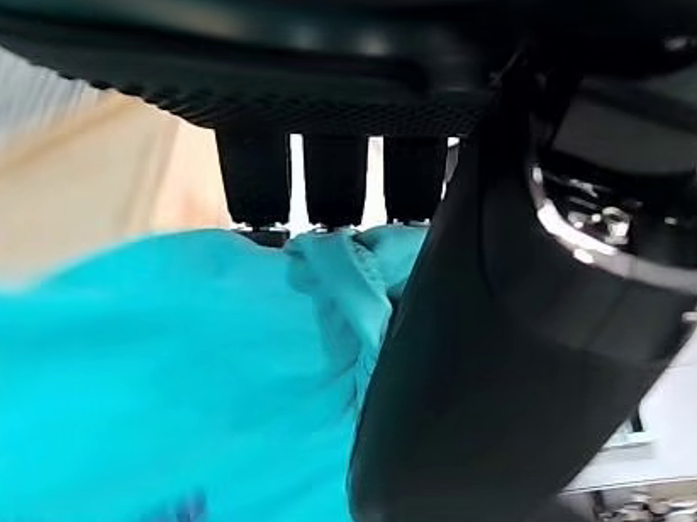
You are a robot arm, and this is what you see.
camera range gap the spot at pixel (360,429) over the spot at pixel (443,36) (centimetres)	3.8
the spot at pixel (70,316) z distance from camera (centimetres)	19.6
depth at the spot at pixel (457,395) (centimetres)	6.9
Distance (the spot at pixel (161,446), the spot at pixel (287,153)) (centimetres)	10.2
depth to the spot at pixel (287,153) (centimetres)	12.6
